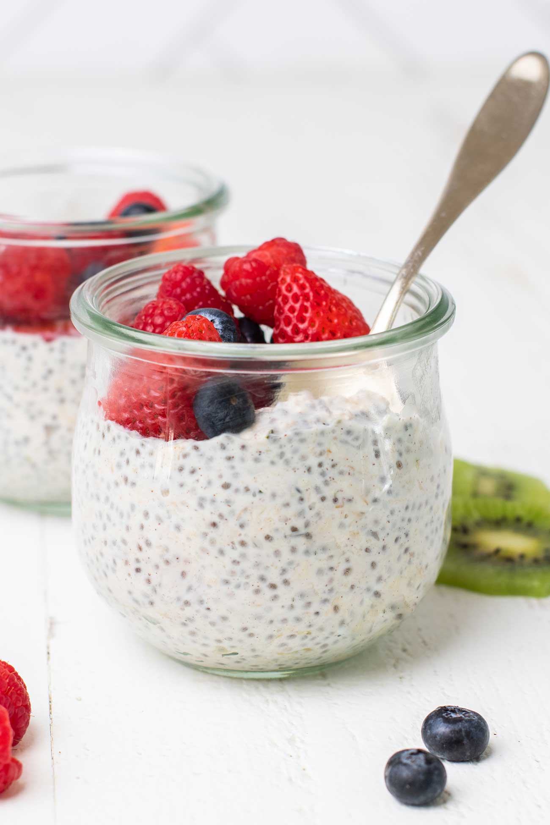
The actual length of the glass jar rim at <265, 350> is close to 3 inches.
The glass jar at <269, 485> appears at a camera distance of 14 inches.
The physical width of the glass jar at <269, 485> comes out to 3 inches.
